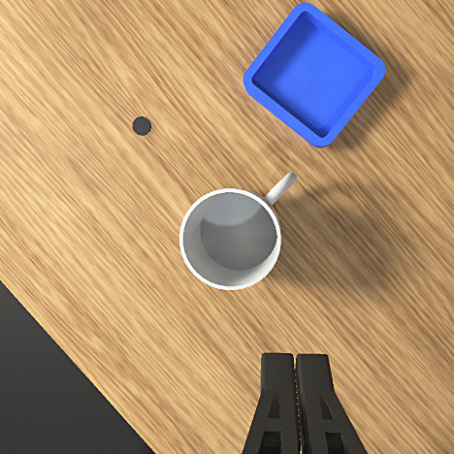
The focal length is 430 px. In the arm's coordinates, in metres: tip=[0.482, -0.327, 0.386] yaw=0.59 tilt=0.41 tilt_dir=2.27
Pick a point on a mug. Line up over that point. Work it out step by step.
Mug: pixel (233, 236)
Where the gripper would land: (283, 234)
Offset right in the picture ≈ -0.051 m
Offset up in the picture ≈ -0.003 m
Picture right, in the arm's axes = (cos(yaw), sin(yaw)) = (cos(0.59), sin(0.59)) = (0.831, 0.556)
Picture up, in the arm's axes = (-sin(yaw), cos(yaw)) = (-0.556, 0.831)
Move = offset right · picture right + offset up · picture up = -0.051 · (0.831, 0.556) + (-0.003) · (-0.556, 0.831) = (-0.041, -0.031) m
Target = tip + move = (0.482, -0.327) + (-0.041, -0.031) = (0.441, -0.358) m
Distance to move = √((-0.041)² + (-0.031)²) = 0.051 m
Already lined up (within 0.02 m)? 0.051 ≥ 0.02, so no
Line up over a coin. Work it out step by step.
Coin: pixel (142, 125)
Where the gripper would land: (283, 234)
Offset right in the picture ≈ -0.147 m
Offset up in the picture ≈ 0.107 m
Picture right, in the arm's axes = (cos(yaw), sin(yaw)) = (cos(0.59), sin(0.59)) = (0.831, 0.556)
Picture up, in the arm's axes = (-sin(yaw), cos(yaw)) = (-0.556, 0.831)
Move = offset right · picture right + offset up · picture up = -0.147 · (0.831, 0.556) + 0.107 · (-0.556, 0.831) = (-0.182, 0.007) m
Target = tip + move = (0.482, -0.327) + (-0.182, 0.007) = (0.300, -0.320) m
Distance to move = √((-0.182)² + 0.007²) = 0.182 m
Already lined up (within 0.02 m)? 0.182 ≥ 0.02, so no
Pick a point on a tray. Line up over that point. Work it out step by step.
Tray: pixel (313, 75)
Where the gripper would land: (283, 234)
Offset right in the picture ≈ 0.025 m
Offset up in the picture ≈ 0.159 m
Picture right, in the arm's axes = (cos(yaw), sin(yaw)) = (cos(0.59), sin(0.59)) = (0.831, 0.556)
Picture up, in the arm's axes = (-sin(yaw), cos(yaw)) = (-0.556, 0.831)
Move = offset right · picture right + offset up · picture up = 0.025 · (0.831, 0.556) + 0.159 · (-0.556, 0.831) = (-0.068, 0.146) m
Target = tip + move = (0.482, -0.327) + (-0.068, 0.146) = (0.414, -0.181) m
Distance to move = √((-0.068)² + 0.146²) = 0.161 m
Already lined up (within 0.02 m)? 0.161 ≥ 0.02, so no
